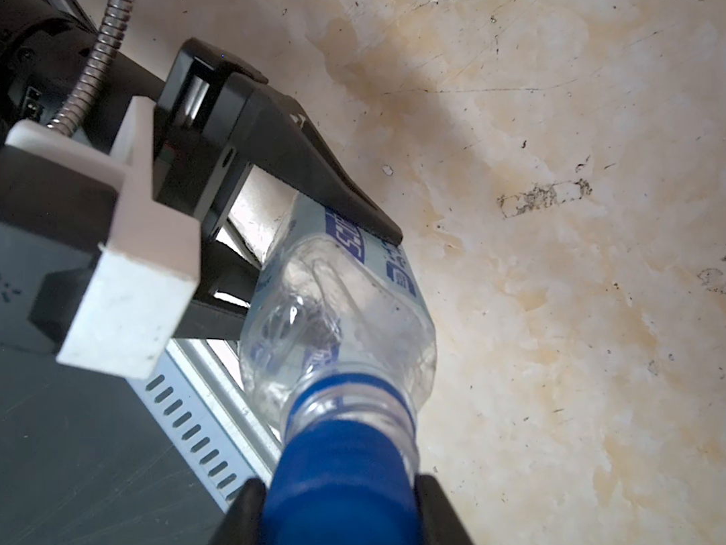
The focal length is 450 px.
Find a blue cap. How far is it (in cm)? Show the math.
Position in the image: (339, 518)
Endpoints: (262, 515), (417, 515)
Apparent size = 417 - 262 = 155 px
True size ≈ 2.6 cm
Depth = focal length · true size / apparent size = 450 · 2.6 / 155 = 7.5 cm
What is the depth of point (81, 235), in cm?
10.7
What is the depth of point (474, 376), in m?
0.312
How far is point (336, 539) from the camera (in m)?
0.076
